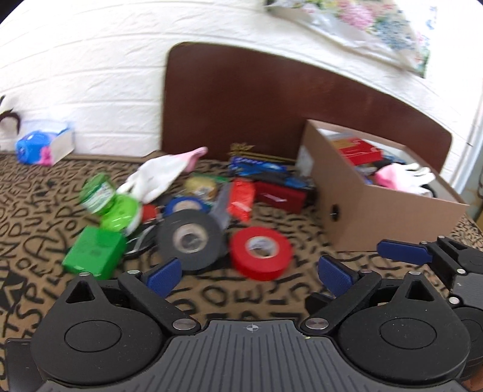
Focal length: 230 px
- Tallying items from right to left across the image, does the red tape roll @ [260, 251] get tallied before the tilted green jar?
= yes
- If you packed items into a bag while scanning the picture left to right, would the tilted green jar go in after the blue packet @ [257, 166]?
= no
